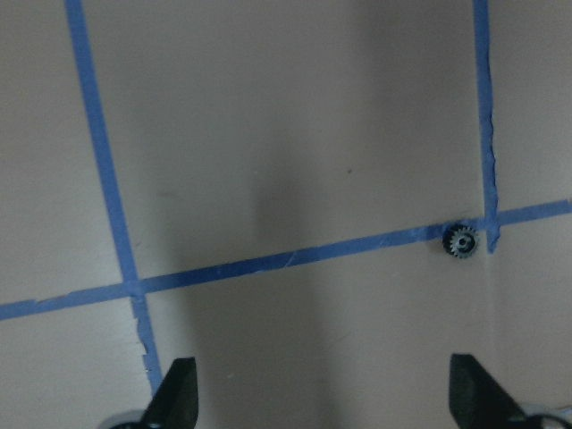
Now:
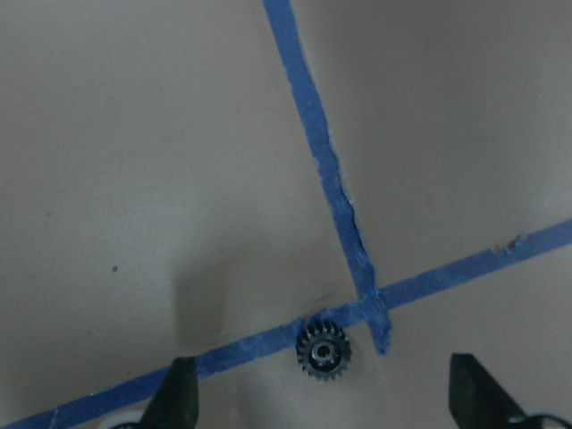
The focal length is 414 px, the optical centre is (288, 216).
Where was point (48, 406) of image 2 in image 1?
[290, 247]
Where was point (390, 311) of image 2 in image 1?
[501, 227]
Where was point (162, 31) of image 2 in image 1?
[410, 30]
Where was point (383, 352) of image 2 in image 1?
[492, 251]
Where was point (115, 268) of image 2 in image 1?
[349, 170]
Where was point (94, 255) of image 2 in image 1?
[339, 159]
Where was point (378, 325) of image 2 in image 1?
[492, 234]
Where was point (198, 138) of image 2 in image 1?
[416, 99]
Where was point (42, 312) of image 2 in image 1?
[301, 189]
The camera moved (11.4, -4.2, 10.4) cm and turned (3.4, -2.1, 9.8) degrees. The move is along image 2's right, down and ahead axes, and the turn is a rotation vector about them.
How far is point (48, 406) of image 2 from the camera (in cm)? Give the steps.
Same point in image 1: (290, 247)
Lens distortion: small
Corrected for the turn = (290, 247) rotated by (-3.4, 2.1, -9.8) degrees = (313, 270)
Disparity in x = 313 - 48 = 265 px
Pixels from centre = 313 - 288 = 25 px
Depth = (focal length * move right - pixels from centre * move ahead) / disparity = (414 * 11.4 - 25 * 10.4) / 265 = (4719.6 - 260) / 265 = 4459.6 / 265 = 16.8 cm
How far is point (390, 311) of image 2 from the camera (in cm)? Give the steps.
Same point in image 1: (501, 227)
Lens distortion: small
Corrected for the turn = (501, 227) rotated by (-3.4, 2.1, -9.8) degrees = (522, 213)
Disparity in x = 522 - 390 = 132 px
Pixels from centre = 522 - 288 = 234 px
Depth = (focal length * move right - pixels from centre * move ahead) / disparity = (414 * 11.4 - 234 * 10.4) / 132 = (4719.6 - 2433.6) / 132 = 2286 / 132 = 17.3 cm
